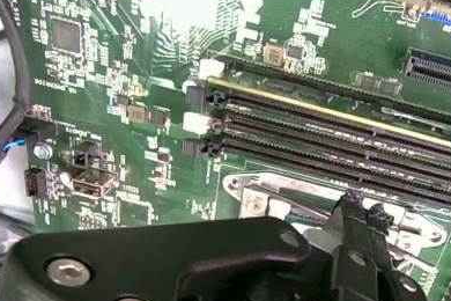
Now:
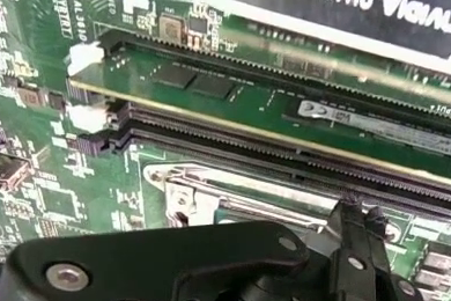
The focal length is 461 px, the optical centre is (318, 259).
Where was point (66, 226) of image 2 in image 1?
hidden
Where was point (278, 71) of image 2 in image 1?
[355, 89]
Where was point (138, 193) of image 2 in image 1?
[212, 204]
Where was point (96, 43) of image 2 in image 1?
[216, 60]
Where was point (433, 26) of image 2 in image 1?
out of view
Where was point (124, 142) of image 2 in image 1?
[218, 148]
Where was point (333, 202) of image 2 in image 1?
[391, 204]
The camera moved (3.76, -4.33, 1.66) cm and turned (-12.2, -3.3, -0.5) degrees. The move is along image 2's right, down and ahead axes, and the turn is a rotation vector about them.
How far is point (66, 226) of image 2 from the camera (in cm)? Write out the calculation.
Same point in image 1: hidden, so can't triangulate
Estimated depth ~ 20.9 cm
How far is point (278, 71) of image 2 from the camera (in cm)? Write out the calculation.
Same point in image 1: (355, 89)
Lens distortion: small
Without the rotation = (355, 89) rotated by (12.2, 3.3, 0.5) degrees = (390, -35)
Shift in x = 390 - 278 = 112 px
Pixels from centre = 390 - 318 = 72 px
Depth = (focal length * move right - pixels from centre * move ahead) / shift = (461 * 3.76 - 72 * 1.66) / 112 = (1733.36 - 119.52) / 112 = 1613.84 / 112 = 14.4 cm
